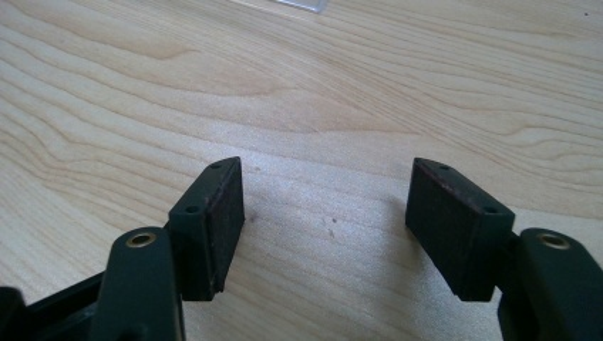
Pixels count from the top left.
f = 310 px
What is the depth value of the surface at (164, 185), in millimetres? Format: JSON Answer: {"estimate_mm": 115}
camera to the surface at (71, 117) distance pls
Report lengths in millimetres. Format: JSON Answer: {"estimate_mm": 130}
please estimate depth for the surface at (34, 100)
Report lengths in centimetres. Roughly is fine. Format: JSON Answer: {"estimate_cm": 13}
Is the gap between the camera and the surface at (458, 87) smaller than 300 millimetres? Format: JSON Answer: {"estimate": true}
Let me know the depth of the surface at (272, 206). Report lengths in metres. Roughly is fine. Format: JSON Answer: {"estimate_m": 0.11}
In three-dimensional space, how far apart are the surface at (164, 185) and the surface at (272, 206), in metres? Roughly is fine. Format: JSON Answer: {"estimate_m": 0.04}
